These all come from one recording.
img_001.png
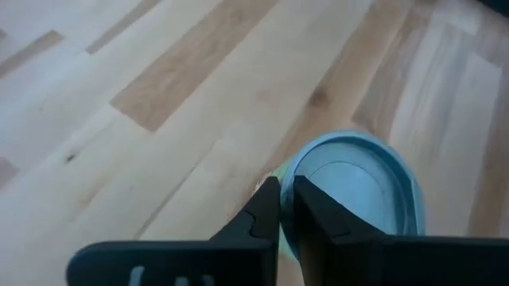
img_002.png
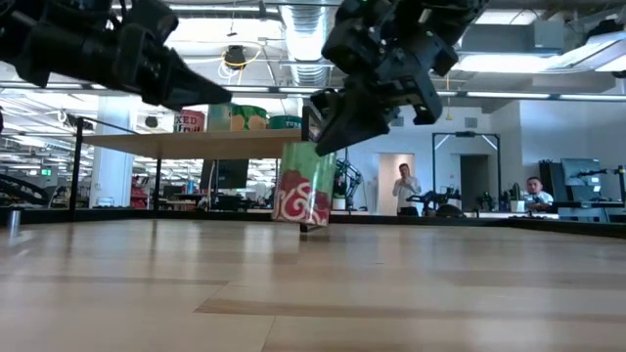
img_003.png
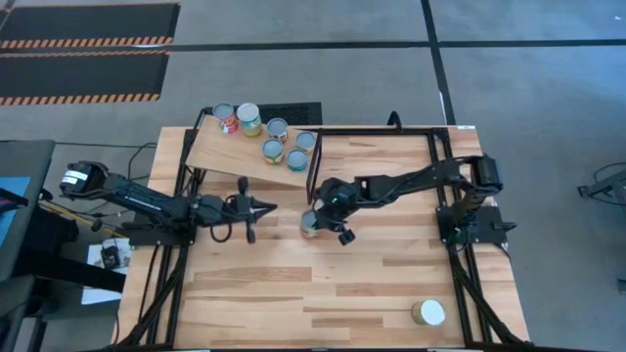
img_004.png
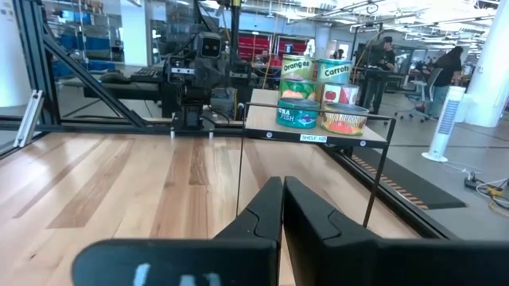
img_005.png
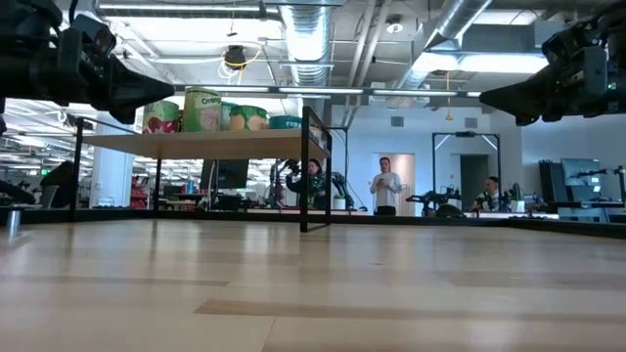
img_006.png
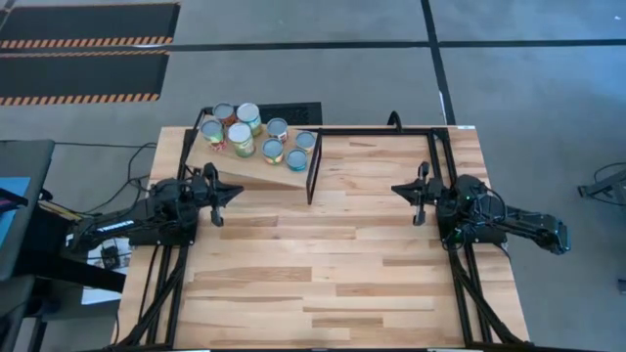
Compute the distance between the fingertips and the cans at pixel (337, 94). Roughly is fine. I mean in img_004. 365 millimeters.
